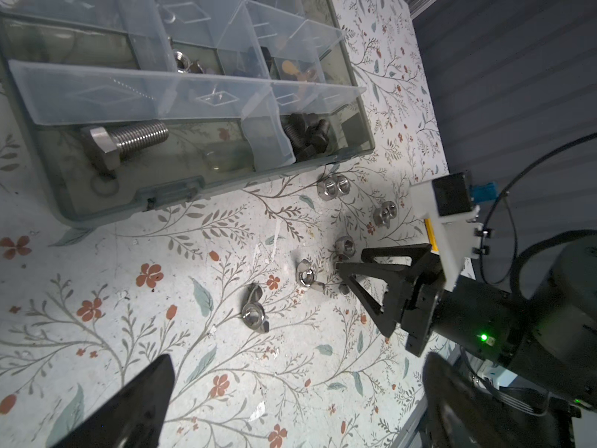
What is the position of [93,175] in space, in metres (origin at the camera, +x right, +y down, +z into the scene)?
(-0.135, -0.030, 0.165)

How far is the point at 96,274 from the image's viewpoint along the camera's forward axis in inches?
6.27

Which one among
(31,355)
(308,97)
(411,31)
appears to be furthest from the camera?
(411,31)

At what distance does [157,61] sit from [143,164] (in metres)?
0.066

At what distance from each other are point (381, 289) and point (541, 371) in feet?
0.582

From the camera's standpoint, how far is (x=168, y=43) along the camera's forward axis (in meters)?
0.153

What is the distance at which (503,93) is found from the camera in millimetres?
543

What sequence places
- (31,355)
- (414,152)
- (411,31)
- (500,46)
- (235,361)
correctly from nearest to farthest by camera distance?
(31,355) < (235,361) < (414,152) < (500,46) < (411,31)

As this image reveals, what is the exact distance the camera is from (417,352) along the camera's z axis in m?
0.223

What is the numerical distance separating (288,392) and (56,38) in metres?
0.307

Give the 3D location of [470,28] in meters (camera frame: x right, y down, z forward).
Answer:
(0.390, -0.415, 0.569)

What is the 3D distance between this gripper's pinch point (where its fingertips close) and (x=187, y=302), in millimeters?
128

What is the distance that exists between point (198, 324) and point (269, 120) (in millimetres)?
164

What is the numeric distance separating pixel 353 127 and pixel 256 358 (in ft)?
0.883

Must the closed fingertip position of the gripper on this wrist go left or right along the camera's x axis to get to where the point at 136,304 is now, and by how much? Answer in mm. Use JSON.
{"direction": "left", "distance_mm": 109}

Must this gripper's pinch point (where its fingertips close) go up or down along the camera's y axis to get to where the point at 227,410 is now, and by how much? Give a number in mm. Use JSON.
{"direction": "down", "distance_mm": 86}

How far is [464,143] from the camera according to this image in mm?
610

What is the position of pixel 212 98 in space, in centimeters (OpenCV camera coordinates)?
(-6.4, -8.8, 18.8)

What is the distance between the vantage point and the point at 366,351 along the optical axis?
313 millimetres

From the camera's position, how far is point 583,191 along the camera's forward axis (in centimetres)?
47.9

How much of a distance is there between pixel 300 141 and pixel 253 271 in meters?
0.136

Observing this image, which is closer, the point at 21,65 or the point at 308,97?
the point at 21,65

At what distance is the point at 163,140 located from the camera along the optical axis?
0.613ft

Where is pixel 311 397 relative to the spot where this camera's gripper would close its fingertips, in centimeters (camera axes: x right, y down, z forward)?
(1.4, 11.0, 15.5)

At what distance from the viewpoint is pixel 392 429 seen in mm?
320

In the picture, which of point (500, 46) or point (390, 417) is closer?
point (390, 417)
